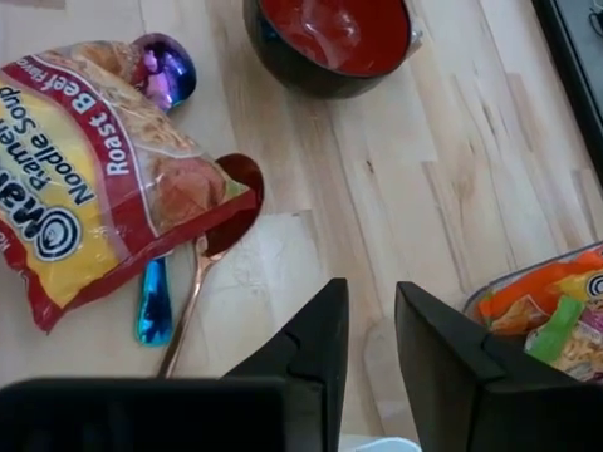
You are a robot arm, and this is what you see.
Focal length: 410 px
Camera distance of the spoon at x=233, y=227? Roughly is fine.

It's 25 centimetres away.

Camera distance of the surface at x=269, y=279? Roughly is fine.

It's 27 centimetres away.

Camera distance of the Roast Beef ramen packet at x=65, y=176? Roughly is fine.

It's 19 centimetres away.

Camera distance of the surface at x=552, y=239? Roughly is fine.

It's 38 centimetres away.

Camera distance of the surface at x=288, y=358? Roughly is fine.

It's 6 centimetres away.

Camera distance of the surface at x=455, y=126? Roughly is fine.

It's 37 centimetres away.

